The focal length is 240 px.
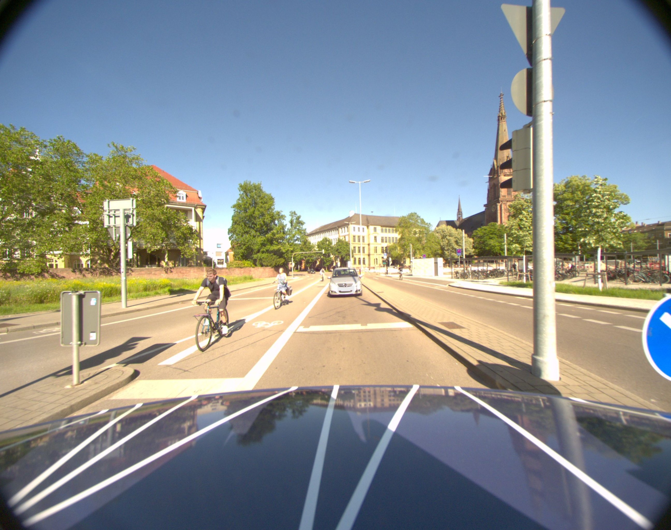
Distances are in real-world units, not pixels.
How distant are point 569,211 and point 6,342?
7530 cm

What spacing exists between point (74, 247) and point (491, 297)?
132 ft

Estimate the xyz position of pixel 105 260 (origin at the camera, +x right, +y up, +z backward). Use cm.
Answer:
(-4032, 116, -4102)

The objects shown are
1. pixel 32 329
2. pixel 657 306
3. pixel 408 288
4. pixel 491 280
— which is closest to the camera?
pixel 32 329

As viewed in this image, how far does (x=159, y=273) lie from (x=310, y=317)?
36763mm

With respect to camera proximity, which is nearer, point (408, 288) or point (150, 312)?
point (150, 312)

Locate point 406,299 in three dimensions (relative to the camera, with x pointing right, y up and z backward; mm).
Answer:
(3166, -1423, -10722)

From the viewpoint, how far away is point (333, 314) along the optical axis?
853 cm

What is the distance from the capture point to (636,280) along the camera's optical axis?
742 inches

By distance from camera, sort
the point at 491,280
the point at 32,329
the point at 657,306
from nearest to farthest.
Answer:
the point at 32,329
the point at 657,306
the point at 491,280

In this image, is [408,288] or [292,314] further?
[408,288]

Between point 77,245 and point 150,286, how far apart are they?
1892 cm

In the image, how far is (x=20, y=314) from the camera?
31.2 ft

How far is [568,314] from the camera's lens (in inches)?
305

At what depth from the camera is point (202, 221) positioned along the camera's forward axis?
162ft

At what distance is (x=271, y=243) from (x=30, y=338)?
46587 mm

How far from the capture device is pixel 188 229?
36.8 m

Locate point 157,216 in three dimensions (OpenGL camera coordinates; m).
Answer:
(-24.11, 6.81, -31.59)

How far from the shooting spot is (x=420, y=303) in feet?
31.2

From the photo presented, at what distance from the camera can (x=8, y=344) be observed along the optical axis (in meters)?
6.34

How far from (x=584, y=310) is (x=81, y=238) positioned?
4469 cm

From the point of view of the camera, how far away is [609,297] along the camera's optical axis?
10.8m

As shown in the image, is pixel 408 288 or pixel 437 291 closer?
pixel 437 291
